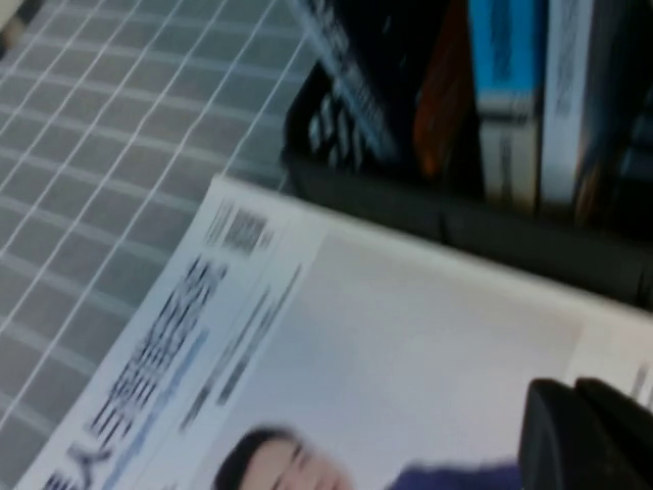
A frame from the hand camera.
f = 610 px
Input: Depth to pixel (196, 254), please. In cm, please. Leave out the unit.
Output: 33
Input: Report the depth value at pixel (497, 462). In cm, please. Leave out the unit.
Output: 23
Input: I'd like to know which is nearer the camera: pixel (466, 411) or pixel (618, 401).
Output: pixel (618, 401)
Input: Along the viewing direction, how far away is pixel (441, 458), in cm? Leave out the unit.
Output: 24
